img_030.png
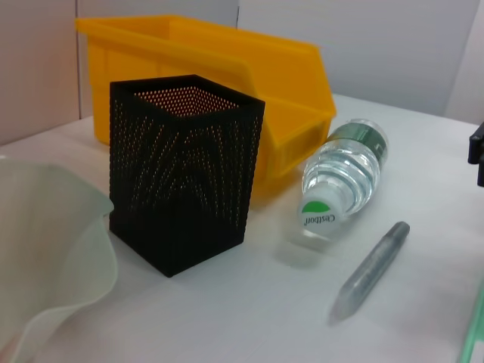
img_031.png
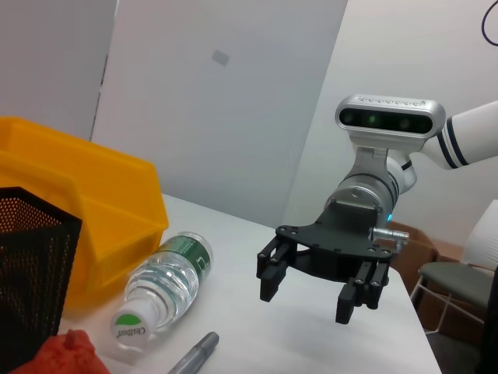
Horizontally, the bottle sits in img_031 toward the left.
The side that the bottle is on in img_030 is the right.
